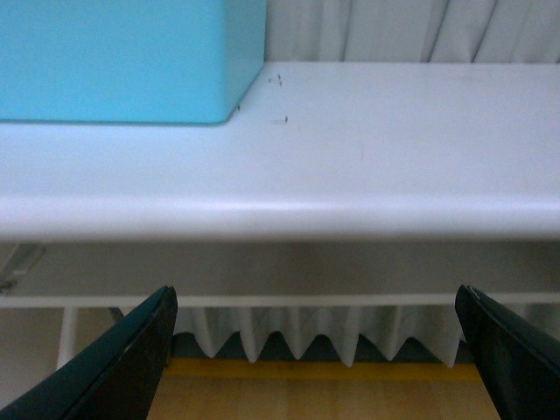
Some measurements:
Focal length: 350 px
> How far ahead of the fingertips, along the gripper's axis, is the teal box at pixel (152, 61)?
About 23.1 cm.
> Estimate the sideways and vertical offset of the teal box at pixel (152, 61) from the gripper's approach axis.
11.2 cm left, then 3.6 cm up.
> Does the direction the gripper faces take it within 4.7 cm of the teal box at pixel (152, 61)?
no
